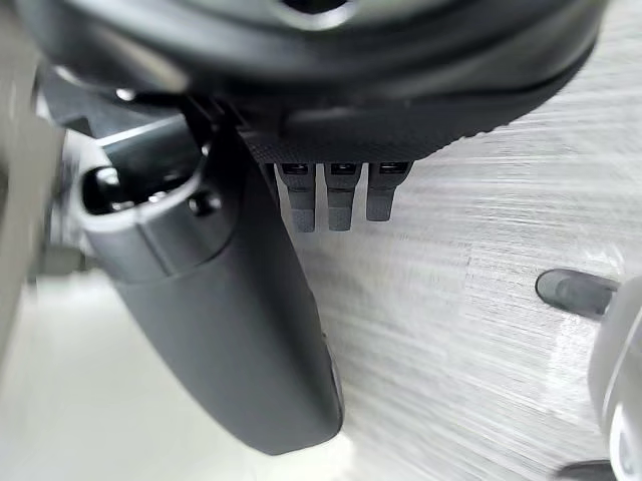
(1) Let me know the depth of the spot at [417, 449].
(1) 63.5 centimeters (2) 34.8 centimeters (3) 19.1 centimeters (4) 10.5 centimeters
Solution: (1) 63.5 centimeters
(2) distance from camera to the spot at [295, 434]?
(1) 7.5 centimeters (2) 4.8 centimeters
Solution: (1) 7.5 centimeters
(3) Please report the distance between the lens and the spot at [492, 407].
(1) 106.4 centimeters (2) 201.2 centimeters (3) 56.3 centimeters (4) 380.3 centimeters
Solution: (3) 56.3 centimeters
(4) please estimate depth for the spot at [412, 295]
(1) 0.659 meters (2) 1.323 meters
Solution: (1) 0.659 meters
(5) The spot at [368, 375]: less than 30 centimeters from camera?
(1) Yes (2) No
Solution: (2) No
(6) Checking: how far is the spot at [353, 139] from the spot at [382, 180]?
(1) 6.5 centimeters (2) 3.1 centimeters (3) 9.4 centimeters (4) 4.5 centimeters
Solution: (1) 6.5 centimeters
